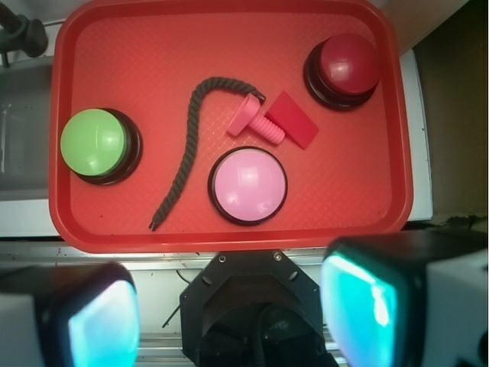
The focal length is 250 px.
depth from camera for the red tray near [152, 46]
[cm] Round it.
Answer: 30 centimetres
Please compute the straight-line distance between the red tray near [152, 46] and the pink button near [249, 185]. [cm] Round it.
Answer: 21 centimetres
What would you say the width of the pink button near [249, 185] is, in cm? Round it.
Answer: 8 centimetres
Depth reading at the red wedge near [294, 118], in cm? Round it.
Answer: 28 centimetres
